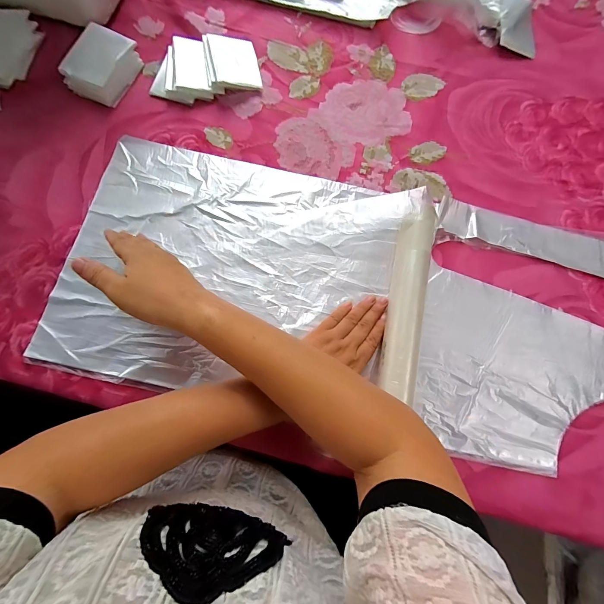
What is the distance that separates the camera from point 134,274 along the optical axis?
268 millimetres

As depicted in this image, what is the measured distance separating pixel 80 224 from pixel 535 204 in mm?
577

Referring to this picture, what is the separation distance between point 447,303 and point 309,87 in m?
0.350

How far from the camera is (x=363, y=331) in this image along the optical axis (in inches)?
13.74

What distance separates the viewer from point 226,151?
41.1 cm

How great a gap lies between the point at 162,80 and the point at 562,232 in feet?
1.838

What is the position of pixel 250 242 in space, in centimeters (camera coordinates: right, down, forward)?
(-6.3, -7.3, 38.3)

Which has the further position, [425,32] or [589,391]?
[425,32]

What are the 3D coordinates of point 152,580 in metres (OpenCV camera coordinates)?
(-0.088, 0.164, 0.184)

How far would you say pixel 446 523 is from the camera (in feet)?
0.574

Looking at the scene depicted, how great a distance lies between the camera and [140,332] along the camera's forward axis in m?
0.353

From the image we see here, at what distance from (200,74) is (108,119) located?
0.136 metres

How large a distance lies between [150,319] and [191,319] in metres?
0.043

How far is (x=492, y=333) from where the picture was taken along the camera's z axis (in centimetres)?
36.8

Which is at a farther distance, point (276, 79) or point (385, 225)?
point (276, 79)

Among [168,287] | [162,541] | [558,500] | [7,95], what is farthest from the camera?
[7,95]

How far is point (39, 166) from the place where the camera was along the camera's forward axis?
1.271ft

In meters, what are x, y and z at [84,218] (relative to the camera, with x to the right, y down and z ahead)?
(-0.263, -0.101, 0.378)

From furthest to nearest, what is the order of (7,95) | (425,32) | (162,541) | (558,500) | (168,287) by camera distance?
(425,32)
(7,95)
(558,500)
(168,287)
(162,541)

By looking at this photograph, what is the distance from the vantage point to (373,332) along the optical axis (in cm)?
35.0

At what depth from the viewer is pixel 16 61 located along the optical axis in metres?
0.403

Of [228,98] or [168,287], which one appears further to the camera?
[228,98]

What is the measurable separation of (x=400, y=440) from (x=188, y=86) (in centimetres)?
47.9
